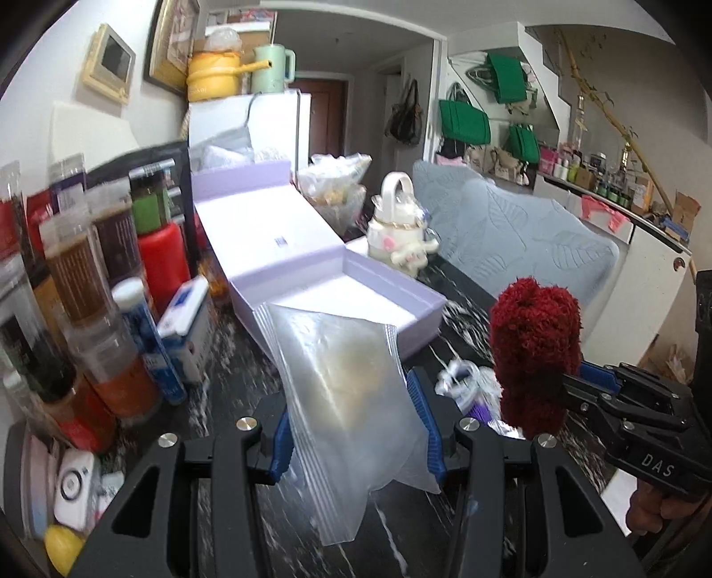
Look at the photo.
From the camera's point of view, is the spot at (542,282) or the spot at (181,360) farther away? The spot at (542,282)
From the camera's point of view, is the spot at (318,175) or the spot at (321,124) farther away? The spot at (321,124)
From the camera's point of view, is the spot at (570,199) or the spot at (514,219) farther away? The spot at (570,199)
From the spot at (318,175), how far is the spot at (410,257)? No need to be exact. About 12 inches
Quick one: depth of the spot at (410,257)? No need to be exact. About 17 inches
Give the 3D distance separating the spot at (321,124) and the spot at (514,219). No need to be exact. About 147 inches
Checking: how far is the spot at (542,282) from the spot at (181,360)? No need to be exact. About 25 inches
